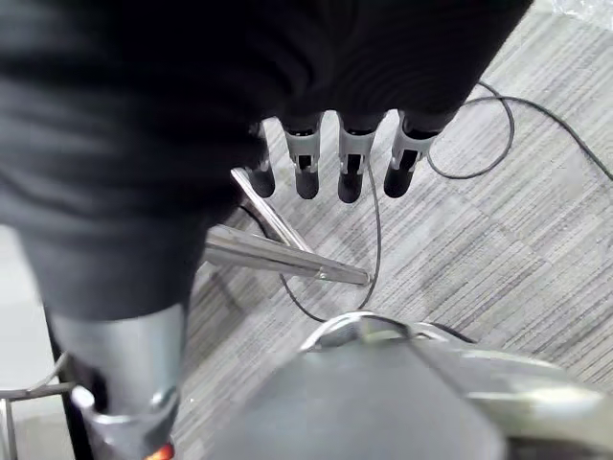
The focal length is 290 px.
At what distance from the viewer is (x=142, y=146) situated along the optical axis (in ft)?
0.152

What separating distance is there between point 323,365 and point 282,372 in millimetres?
23

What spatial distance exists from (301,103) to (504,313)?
23.30 inches

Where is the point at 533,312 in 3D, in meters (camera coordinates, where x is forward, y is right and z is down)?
(0.497, 0.403, 0.124)

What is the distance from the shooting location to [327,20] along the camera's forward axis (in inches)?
2.05

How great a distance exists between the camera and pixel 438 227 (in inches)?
22.79

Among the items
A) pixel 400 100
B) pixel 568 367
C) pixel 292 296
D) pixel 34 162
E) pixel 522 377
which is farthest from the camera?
pixel 292 296

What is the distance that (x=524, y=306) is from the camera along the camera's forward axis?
0.503 metres

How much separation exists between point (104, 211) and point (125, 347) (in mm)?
39

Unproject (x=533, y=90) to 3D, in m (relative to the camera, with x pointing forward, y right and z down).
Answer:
(0.539, 0.440, -0.282)

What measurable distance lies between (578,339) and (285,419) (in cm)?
58.6

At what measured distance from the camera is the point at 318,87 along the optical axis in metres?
0.071

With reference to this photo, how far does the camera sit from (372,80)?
0.237ft

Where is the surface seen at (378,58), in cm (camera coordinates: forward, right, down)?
(6.6, 1.8, -4.2)

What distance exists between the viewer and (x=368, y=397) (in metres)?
0.123

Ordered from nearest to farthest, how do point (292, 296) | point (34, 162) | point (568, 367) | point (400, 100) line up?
point (34, 162) < point (400, 100) < point (568, 367) < point (292, 296)

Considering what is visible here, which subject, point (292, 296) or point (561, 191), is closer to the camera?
point (561, 191)

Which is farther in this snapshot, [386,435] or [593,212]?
[593,212]

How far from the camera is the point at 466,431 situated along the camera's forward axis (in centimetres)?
9.9

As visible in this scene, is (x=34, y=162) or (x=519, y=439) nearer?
(x=34, y=162)

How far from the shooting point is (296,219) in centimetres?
72.7

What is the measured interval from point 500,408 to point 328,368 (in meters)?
0.072

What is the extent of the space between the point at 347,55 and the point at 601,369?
65.9 centimetres
